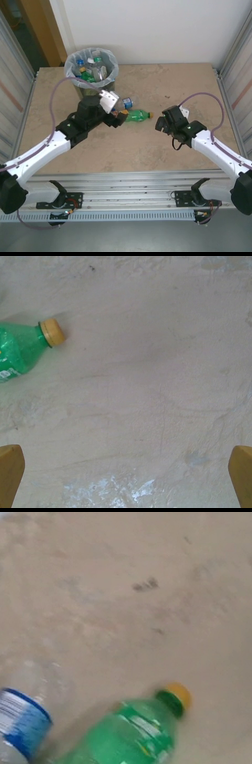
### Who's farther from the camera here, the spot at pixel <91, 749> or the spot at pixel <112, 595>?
the spot at pixel <112, 595>

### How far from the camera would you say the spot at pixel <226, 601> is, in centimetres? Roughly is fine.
approx. 50 centimetres

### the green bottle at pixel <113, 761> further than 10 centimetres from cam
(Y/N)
Y

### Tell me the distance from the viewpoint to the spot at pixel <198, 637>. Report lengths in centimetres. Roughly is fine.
approx. 47 centimetres

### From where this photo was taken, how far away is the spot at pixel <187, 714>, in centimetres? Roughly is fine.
approx. 40 centimetres

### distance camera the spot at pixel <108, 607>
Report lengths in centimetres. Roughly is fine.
approx. 50 centimetres

